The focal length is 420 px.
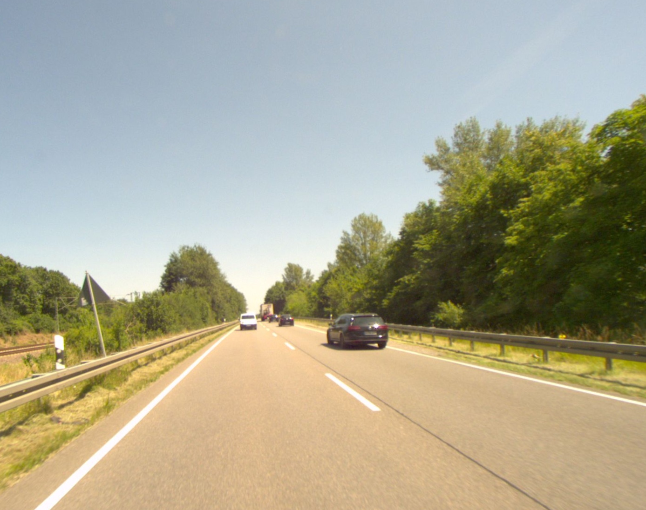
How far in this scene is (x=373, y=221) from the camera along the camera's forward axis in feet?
272

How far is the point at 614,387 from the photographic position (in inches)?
353

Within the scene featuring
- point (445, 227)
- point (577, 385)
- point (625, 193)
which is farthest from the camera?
point (445, 227)

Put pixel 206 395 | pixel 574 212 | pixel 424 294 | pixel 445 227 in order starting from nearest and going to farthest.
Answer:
pixel 206 395
pixel 574 212
pixel 424 294
pixel 445 227

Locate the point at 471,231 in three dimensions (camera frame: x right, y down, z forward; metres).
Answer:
(9.31, -1.32, 31.01)

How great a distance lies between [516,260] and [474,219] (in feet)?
35.3

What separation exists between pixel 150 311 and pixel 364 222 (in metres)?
56.2

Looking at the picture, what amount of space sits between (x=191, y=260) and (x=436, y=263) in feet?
138

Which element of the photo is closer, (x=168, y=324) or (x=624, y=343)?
(x=624, y=343)

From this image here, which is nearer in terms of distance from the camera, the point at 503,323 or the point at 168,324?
the point at 503,323

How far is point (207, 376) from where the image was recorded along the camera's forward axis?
1086cm

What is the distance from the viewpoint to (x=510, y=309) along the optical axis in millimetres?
23044

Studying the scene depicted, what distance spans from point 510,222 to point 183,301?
29150mm

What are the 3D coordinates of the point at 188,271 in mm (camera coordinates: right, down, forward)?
(-20833, 2464, 62478)

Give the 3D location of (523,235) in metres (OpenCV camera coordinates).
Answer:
(9.35, -0.73, 23.26)

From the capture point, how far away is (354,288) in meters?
58.0

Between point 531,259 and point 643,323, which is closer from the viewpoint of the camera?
point 643,323

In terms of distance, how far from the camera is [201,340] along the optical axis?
1023 inches

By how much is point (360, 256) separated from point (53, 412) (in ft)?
244

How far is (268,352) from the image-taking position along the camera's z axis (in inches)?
692

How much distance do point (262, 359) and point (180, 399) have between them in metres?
7.12

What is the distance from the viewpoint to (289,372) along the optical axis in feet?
37.5

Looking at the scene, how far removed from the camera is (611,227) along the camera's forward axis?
73.4 ft
